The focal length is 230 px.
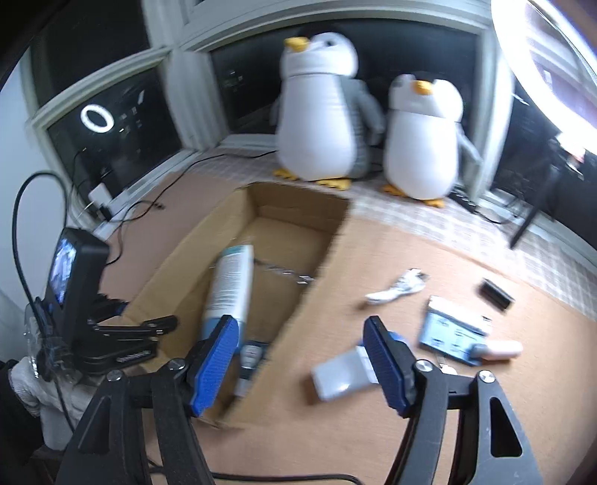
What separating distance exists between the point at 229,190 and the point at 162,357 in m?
0.335

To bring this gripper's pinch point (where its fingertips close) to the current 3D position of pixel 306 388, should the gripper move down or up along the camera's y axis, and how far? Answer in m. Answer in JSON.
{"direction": "down", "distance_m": 0.085}

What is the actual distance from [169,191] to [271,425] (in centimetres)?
53.2

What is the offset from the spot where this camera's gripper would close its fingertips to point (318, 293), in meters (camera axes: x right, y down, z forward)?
(0.016, -0.005, 0.076)

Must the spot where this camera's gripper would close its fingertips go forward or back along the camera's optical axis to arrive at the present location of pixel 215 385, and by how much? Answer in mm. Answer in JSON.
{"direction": "back", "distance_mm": 52}

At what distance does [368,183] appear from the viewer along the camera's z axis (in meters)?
0.387

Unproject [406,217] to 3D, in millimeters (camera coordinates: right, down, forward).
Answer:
(163, -64, 321)

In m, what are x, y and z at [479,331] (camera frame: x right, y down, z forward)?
(0.196, 0.079, 0.185)

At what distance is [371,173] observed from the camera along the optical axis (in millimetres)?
410

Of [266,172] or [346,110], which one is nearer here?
[346,110]

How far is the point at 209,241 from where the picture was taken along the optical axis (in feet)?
0.937

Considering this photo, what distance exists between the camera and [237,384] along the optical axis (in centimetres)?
19.5

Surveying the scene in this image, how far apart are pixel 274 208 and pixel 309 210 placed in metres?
0.058

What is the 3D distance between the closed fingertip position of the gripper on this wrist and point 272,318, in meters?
0.118

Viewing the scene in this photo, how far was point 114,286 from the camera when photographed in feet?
1.012

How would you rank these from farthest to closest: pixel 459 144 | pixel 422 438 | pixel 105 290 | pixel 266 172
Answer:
pixel 266 172
pixel 105 290
pixel 459 144
pixel 422 438

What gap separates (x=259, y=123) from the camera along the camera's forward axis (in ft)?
1.793

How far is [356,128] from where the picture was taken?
31.9 cm

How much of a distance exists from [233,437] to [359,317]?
180 mm

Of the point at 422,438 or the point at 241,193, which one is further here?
the point at 241,193

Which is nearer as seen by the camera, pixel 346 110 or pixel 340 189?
pixel 346 110

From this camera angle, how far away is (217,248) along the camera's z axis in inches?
11.82

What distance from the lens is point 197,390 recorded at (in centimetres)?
6.3

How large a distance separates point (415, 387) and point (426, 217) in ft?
1.041

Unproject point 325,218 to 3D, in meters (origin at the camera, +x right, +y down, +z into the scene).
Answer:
(0.033, -0.052, 0.295)

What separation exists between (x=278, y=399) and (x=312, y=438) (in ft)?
0.167

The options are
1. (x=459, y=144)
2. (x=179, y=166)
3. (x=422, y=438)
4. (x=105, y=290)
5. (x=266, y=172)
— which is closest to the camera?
(x=422, y=438)
